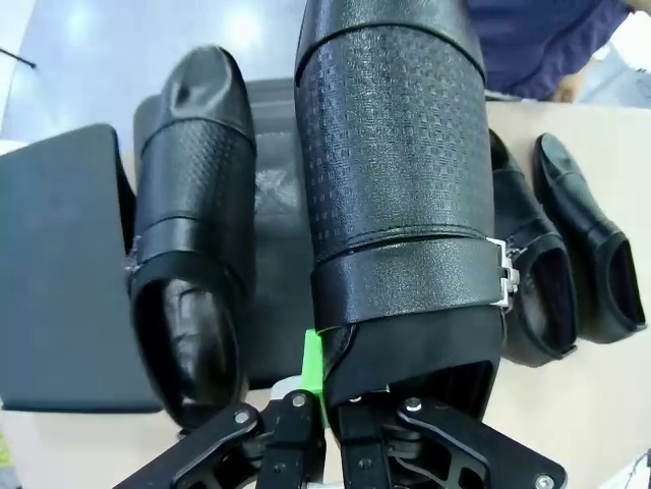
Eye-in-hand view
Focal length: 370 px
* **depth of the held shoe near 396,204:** 10 cm
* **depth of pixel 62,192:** 25 cm
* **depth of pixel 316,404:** 11 cm
